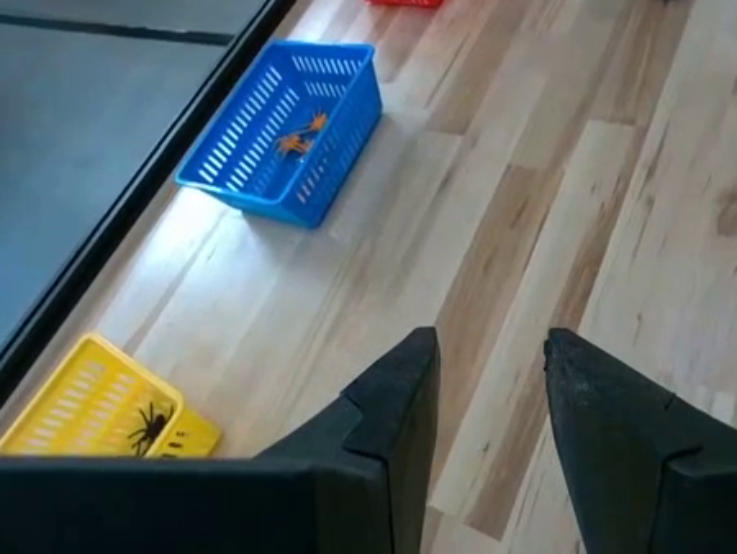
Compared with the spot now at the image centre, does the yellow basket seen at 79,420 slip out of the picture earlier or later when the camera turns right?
Earlier.
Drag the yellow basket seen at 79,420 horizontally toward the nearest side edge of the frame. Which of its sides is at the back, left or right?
Right.
